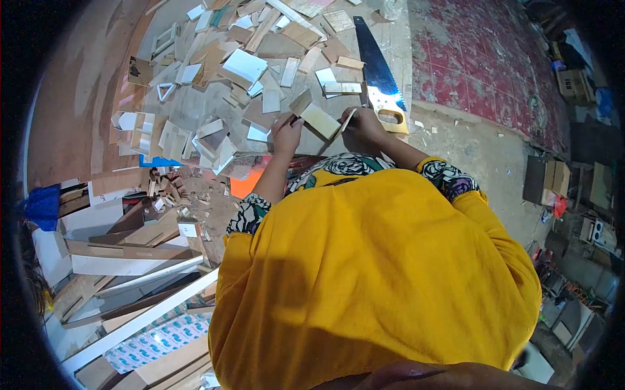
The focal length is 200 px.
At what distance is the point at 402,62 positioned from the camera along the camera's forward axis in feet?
1.491

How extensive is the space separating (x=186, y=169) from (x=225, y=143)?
1.146m

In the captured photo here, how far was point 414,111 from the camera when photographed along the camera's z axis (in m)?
1.139

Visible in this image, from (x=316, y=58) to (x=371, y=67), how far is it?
0.504 ft

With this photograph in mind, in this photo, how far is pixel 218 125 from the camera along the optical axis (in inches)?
18.48

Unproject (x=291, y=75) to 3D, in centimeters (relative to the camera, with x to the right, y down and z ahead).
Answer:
(-8.8, -34.7, 46.4)

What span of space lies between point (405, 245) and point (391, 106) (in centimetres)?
44.3

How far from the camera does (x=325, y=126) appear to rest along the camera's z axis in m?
0.492

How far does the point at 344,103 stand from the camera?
49.9 cm

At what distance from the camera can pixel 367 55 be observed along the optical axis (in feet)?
1.470

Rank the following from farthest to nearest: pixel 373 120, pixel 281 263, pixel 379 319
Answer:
pixel 373 120
pixel 281 263
pixel 379 319

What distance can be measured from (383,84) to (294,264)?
0.512 m

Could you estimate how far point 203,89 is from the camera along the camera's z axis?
0.463 metres

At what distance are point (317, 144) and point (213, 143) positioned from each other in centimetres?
29.6

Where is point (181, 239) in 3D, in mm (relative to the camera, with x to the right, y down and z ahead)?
(-1135, 304, 1292)

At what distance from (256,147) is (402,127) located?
40.4 centimetres

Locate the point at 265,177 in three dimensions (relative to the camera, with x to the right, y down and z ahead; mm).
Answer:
(-124, -52, 414)

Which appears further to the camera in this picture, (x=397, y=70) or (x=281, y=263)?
(x=397, y=70)

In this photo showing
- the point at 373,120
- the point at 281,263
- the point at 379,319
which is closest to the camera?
the point at 379,319

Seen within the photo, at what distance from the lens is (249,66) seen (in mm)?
442

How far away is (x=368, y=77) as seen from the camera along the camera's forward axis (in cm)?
46.2

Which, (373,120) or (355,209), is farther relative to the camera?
(373,120)

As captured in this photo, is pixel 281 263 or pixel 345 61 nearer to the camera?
pixel 281 263
